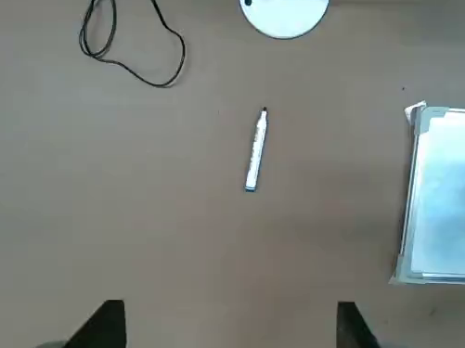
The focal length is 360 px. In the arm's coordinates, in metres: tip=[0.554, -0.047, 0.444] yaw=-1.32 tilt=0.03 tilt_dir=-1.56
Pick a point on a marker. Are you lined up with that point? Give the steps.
Marker: pixel (262, 123)
Where the gripper would land: (242, 184)
Offset right in the image ≈ 0.031 m
Offset up in the image ≈ 0.098 m
Image right, in the arm's axes = (cos(yaw), sin(yaw)) = (cos(-1.32), sin(-1.32)) = (0.248, -0.969)
Image up, in the arm's axes = (-sin(yaw), cos(yaw)) = (0.969, 0.248)
Move = offset right · image right + offset up · image up = 0.031 · (0.248, -0.969) + 0.098 · (0.969, 0.248) = (0.103, -0.006) m
Goal = tip + move = (0.554, -0.047) + (0.103, -0.006) = (0.657, -0.053) m
Distance to move = √(0.103² + (-0.006)²) = 0.103 m
Lined up (within 0.02 m)? 0.103 ≥ 0.02, so no
